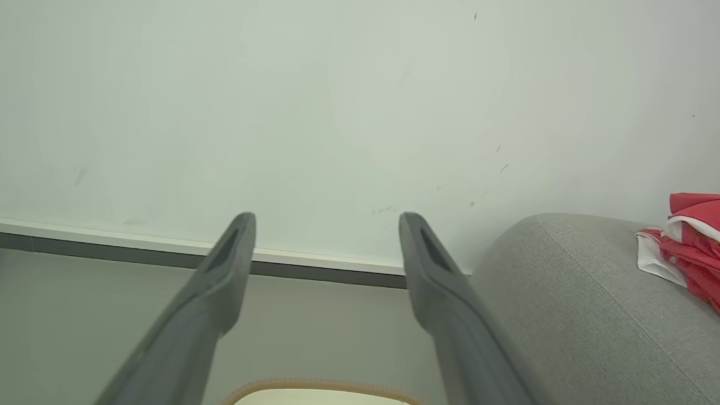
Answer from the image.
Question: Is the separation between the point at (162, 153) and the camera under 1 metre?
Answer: yes

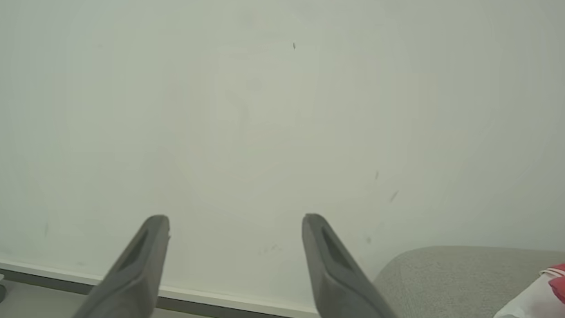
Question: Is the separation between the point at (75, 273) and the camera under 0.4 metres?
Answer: no

